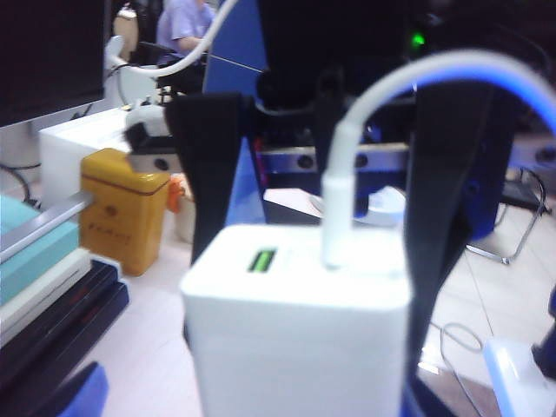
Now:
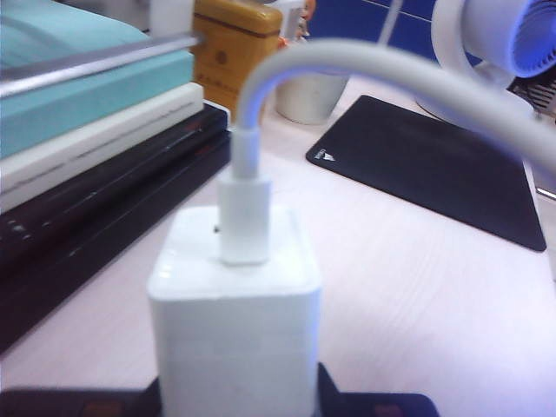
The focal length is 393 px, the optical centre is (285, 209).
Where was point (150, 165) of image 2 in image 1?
[32, 354]
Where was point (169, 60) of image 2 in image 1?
[52, 240]
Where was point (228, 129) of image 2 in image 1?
[121, 280]
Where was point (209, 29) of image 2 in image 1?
[98, 188]
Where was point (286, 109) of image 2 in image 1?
[184, 230]
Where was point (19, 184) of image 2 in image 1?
out of view
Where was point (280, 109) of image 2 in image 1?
[179, 232]
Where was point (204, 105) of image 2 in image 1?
[92, 265]
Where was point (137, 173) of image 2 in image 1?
[18, 368]
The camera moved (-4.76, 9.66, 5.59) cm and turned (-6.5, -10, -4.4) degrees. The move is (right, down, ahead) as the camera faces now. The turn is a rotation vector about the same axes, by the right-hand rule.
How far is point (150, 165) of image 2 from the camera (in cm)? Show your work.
Same point in image 1: (32, 354)
Lens distortion: small
Without the rotation = (32, 354) rotated by (6.5, 10, 4.4) degrees = (119, 280)
Parallax in y = 280 − 165 = 115 px
Pixels from centre = 280 − 209 = 71 px
Depth = (focal length × move down − pixels from centre × move ahead) / parallax = (393 × 9.66 − 71 × 5.59) / 115 = (3796.38 − 396.89) / 115 = 3399.49 / 115 = 29.6 cm
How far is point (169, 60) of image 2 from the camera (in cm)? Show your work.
Same point in image 1: (52, 240)
Lens distortion: small
Without the rotation = (52, 240) rotated by (6.5, 10, 4.4) degrees = (137, 181)
Parallax in y = 181 − 60 = 121 px
Pixels from centre = 181 − 209 = -28 px
Depth = (focal length × move down − pixels from centre × move ahead) / parallax = (393 × 9.66 − (-28) × 5.59) / 121 = (3796.38 − (-156.52)) / 121 = 3952.9 / 121 = 32.7 cm
